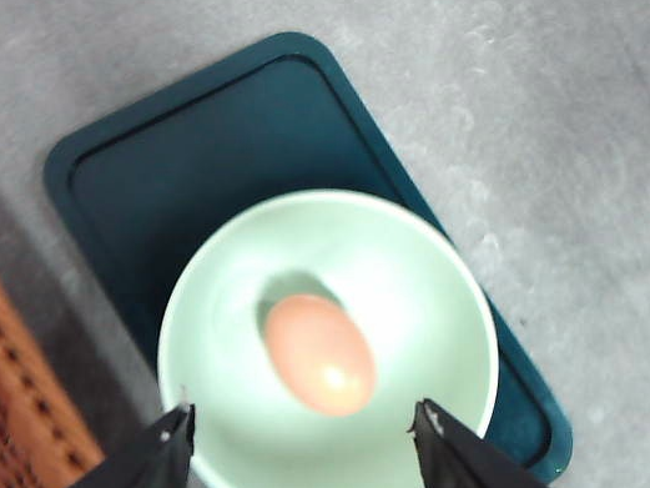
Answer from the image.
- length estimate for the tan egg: 2.5 inches
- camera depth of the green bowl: 10.2 inches
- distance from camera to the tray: 11.7 inches
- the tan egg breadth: 1.7 inches
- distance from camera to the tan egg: 10.5 inches
